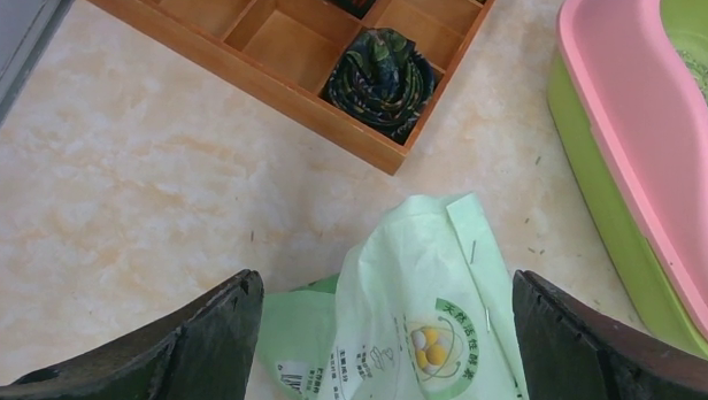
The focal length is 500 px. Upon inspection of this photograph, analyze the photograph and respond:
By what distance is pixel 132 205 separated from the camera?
0.403m

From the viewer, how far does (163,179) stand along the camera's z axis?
0.413 m

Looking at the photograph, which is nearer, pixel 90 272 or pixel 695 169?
pixel 695 169

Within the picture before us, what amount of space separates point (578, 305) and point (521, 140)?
15.39 inches

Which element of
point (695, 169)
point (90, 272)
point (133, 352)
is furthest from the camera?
point (90, 272)

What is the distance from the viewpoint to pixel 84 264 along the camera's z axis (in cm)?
38.4

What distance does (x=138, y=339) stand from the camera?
0.313 ft

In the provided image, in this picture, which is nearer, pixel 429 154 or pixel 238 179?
pixel 238 179

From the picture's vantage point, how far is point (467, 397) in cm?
21.8

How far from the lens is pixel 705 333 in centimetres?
34.9

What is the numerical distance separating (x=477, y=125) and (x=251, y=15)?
0.227 metres

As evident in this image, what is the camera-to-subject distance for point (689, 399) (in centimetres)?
5.9

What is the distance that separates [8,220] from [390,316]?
30.7cm

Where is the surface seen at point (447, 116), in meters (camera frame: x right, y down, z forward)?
(0.090, -0.079, 0.473)

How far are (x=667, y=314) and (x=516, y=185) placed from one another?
167mm

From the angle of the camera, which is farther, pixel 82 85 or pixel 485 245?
pixel 82 85

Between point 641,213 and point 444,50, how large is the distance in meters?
0.237

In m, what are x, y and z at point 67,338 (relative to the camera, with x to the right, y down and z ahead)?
(-0.207, 0.100, 0.367)

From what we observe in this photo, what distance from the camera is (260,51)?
458 mm

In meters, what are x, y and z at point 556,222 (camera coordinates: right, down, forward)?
(0.192, 0.021, 0.457)

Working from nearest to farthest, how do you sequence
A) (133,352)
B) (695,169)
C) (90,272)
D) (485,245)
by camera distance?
(133,352) < (485,245) < (695,169) < (90,272)

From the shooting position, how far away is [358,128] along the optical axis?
0.401 metres

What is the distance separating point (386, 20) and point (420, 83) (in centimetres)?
11.3
